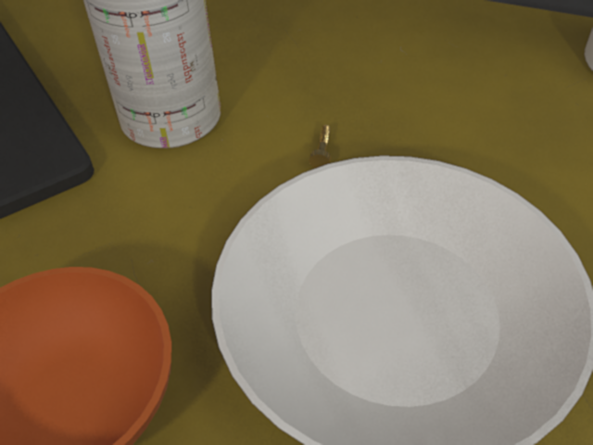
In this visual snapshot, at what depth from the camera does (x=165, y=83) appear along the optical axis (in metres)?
0.349

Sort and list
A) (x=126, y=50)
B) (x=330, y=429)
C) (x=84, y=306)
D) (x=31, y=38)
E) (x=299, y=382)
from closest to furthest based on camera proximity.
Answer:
1. (x=330, y=429)
2. (x=299, y=382)
3. (x=84, y=306)
4. (x=126, y=50)
5. (x=31, y=38)

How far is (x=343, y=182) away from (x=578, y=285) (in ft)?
0.398

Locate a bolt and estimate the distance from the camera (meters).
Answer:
(321, 153), 0.366 meters

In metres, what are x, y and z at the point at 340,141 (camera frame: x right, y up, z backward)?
(0.026, 0.048, -0.389)

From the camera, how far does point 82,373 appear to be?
0.289 m

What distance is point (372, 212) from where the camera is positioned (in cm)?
33.9

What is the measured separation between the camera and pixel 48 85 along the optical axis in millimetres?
432

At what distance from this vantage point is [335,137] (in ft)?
1.285

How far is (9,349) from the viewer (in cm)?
29.1

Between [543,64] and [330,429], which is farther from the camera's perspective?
[543,64]

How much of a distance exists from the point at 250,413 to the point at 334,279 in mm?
76

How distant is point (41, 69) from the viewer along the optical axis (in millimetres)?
444

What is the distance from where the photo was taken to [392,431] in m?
0.260

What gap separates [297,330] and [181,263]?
0.238ft

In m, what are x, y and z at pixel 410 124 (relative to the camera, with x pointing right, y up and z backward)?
(0.069, 0.059, -0.397)

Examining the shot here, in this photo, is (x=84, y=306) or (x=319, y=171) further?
(x=319, y=171)

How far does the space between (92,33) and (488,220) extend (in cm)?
31.0
